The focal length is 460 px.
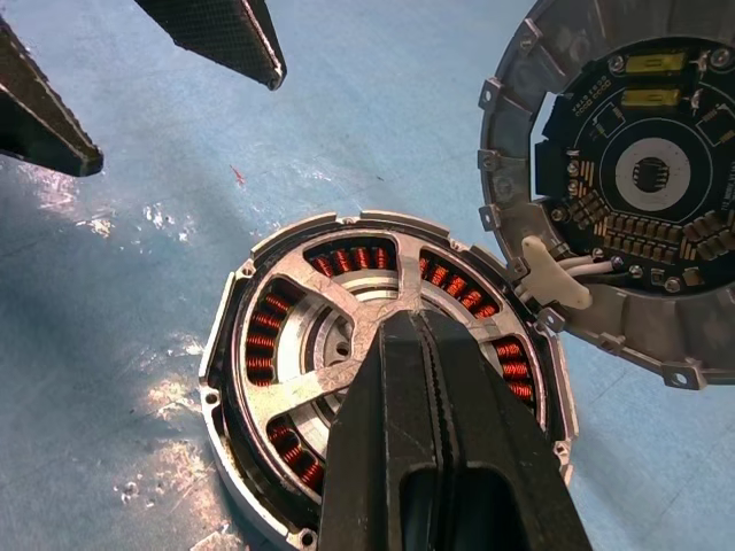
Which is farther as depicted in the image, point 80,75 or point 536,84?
point 80,75

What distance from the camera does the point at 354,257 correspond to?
0.133 metres

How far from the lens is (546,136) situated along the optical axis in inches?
4.55

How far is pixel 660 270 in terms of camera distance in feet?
0.331

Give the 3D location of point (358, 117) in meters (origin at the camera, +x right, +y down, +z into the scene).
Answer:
(-0.001, -0.077, 0.219)

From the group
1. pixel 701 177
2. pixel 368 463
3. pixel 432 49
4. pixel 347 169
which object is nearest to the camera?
pixel 368 463

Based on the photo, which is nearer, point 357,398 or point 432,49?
point 357,398

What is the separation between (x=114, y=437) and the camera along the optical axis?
4.71 inches

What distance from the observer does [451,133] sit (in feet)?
0.745

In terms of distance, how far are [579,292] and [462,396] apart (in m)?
0.063

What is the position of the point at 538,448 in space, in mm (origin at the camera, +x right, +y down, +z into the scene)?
(25, 24, 63)

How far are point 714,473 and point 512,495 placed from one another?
14.3cm

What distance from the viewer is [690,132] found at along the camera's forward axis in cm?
8.9

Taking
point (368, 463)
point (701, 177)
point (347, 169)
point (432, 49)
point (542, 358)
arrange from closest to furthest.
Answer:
point (368, 463) → point (701, 177) → point (542, 358) → point (347, 169) → point (432, 49)

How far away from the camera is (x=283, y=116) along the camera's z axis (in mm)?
210

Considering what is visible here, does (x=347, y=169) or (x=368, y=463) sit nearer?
(x=368, y=463)

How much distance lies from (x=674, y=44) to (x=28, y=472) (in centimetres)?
17.4

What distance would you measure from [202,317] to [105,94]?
0.411 ft

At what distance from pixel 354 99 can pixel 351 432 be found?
0.645 feet

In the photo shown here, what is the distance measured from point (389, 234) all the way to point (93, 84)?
16.4 cm

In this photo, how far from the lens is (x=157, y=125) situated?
0.638ft

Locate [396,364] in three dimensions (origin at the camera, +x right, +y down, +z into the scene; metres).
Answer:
(0.006, 0.015, 0.074)

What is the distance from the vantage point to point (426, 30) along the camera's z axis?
0.282m
